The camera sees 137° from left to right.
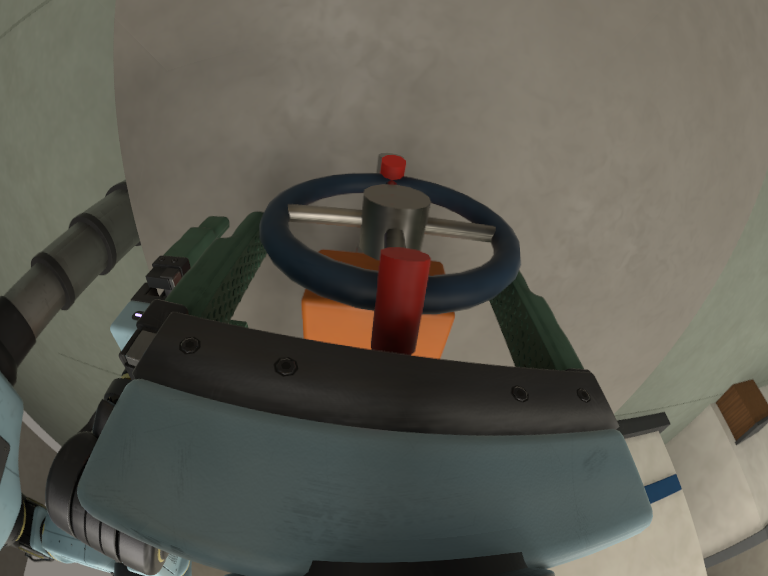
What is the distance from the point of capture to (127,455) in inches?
1.33

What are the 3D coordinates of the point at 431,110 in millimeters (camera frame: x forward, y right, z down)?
(276, 46, -172)

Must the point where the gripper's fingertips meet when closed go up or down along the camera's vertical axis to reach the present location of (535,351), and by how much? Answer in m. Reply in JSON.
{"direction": "down", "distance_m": 0.040}

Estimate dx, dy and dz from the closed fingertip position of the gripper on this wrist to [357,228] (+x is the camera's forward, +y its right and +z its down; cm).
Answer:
(20.5, -3.0, -5.0)

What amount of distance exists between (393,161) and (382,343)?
0.114m

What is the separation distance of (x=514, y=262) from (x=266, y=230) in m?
0.090

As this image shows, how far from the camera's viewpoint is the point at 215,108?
0.879 feet

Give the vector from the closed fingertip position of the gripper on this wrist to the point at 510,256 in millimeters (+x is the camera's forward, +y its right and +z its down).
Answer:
(-40, 46, 5)

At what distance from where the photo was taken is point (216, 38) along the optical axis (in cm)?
22.2

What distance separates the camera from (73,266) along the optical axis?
37.7 centimetres

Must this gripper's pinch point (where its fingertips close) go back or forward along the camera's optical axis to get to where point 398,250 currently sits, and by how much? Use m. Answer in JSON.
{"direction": "back", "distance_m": 0.062}

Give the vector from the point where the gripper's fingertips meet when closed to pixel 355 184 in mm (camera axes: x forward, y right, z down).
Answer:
(13, -16, -38)

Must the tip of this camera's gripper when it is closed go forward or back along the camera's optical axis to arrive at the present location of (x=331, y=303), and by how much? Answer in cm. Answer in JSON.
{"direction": "forward", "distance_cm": 2.6}

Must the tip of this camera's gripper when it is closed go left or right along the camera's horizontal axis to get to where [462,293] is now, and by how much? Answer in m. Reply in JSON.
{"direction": "right", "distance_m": 0.023}

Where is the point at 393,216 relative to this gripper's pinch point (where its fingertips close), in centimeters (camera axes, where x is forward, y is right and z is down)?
(-3.3, 0.3, -1.0)

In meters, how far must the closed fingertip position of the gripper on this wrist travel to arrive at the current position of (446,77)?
0.218

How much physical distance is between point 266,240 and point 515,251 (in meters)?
0.092

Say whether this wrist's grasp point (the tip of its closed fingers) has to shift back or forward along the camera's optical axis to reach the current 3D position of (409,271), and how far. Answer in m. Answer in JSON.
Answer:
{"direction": "back", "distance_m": 0.070}

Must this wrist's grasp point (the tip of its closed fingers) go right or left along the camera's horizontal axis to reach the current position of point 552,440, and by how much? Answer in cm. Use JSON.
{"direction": "right", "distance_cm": 3.4}

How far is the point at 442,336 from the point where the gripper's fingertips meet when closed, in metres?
0.070
